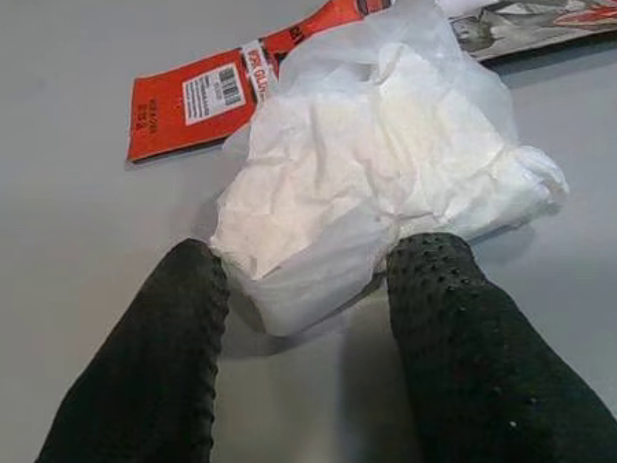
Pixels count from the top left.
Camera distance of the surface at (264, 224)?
About 10.4 cm.

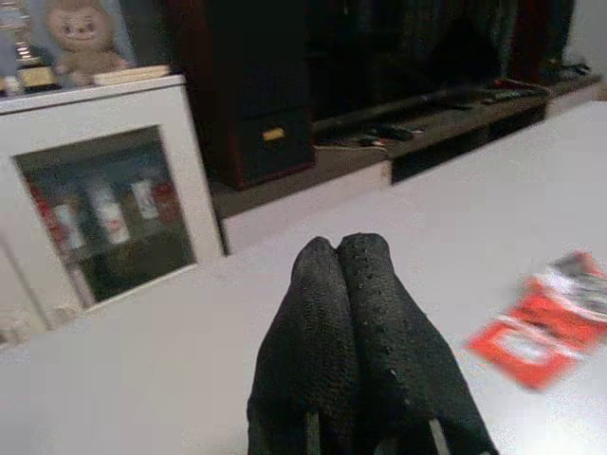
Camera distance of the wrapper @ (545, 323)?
About 25.6 cm.

